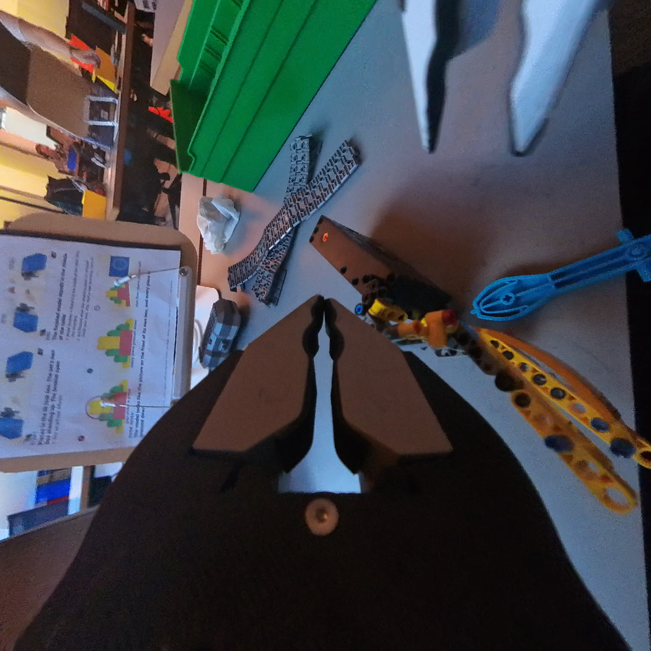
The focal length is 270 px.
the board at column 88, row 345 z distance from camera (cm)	37.1
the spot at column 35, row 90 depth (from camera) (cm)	131.6
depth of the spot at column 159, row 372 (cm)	38.8
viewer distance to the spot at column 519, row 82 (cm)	11.5
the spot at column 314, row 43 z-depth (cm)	28.0
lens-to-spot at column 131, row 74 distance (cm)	158.1
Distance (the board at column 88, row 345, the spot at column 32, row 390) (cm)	7.9
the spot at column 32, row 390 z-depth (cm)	34.7
